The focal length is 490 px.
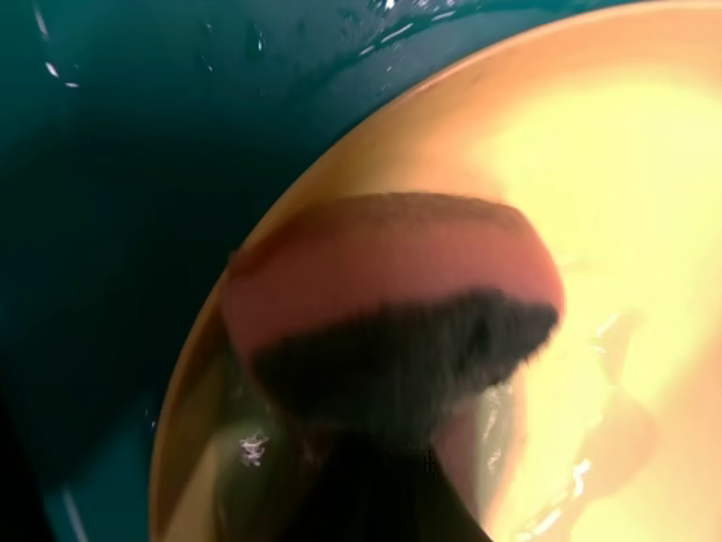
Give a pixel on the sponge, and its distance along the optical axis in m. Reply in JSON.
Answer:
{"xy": [396, 322], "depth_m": 0.083}

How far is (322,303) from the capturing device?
0.084 meters

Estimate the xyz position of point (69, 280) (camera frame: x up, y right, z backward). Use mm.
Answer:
(-2, -53, -90)

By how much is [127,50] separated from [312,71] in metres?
0.030

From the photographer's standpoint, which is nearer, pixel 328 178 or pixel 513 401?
pixel 328 178

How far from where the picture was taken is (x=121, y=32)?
0.081 m

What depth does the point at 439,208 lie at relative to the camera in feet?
0.302

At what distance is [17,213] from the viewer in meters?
0.086

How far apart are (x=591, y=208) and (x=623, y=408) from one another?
4.8 centimetres

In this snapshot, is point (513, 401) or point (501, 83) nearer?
point (501, 83)

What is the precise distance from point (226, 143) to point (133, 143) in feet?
0.051

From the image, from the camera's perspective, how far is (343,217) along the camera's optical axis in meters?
0.088

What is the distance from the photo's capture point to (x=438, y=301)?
85 mm

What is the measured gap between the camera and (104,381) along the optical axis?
3.78 inches

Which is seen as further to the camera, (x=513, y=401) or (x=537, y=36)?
(x=513, y=401)

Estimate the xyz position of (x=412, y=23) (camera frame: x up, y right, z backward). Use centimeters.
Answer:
(4.4, 0.9, -8.6)

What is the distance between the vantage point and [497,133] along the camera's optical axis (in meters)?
0.092
